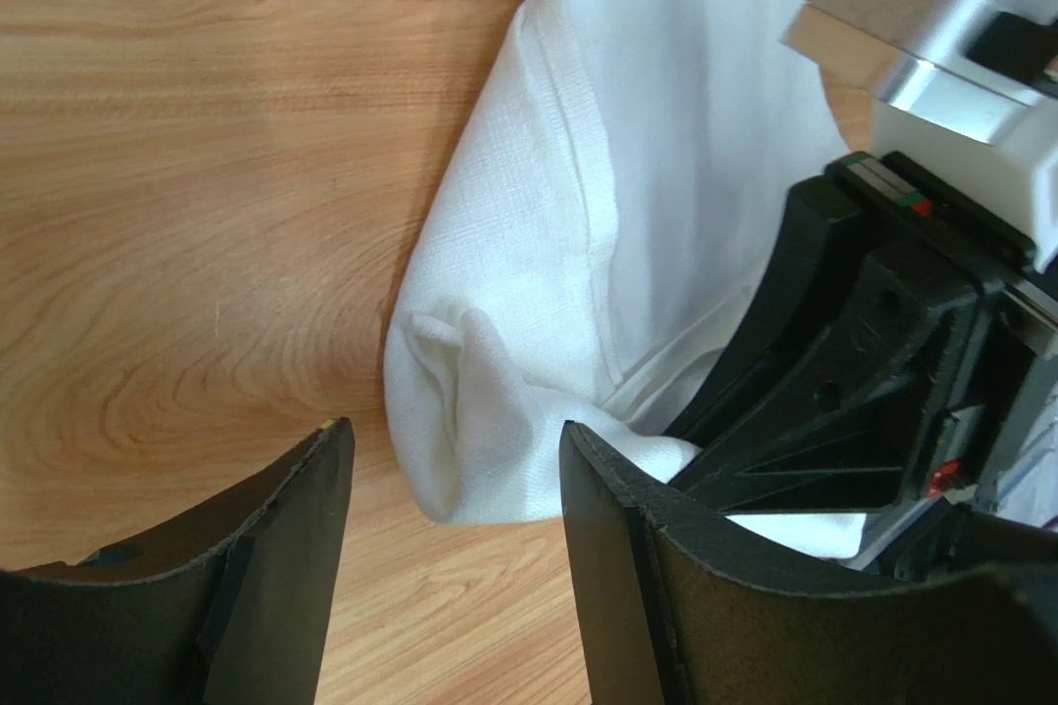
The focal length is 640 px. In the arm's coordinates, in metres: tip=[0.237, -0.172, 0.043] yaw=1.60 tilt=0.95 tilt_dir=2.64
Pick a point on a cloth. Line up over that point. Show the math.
Cloth: pixel (651, 125)
Going straight down, the gripper lands at: (391, 418)
Offset right in the picture ≈ 0.108 m
Offset up in the picture ≈ 0.096 m
Picture right, in the arm's axes = (cos(yaw), sin(yaw)) = (cos(1.60), sin(1.60)) = (-0.029, 1.000)
Picture up, in the arm's axes = (-sin(yaw), cos(yaw)) = (-1.000, -0.029)
Move = offset right · picture right + offset up · picture up = 0.108 · (-0.029, 1.000) + 0.096 · (-1.000, -0.029) = (-0.099, 0.105) m
Goal = tip + move = (0.237, -0.172) + (-0.099, 0.105) = (0.138, -0.067) m
Distance to move = √((-0.099)² + 0.105²) = 0.144 m
Already lined up (within 0.02 m)? 0.144 ≥ 0.02, so no
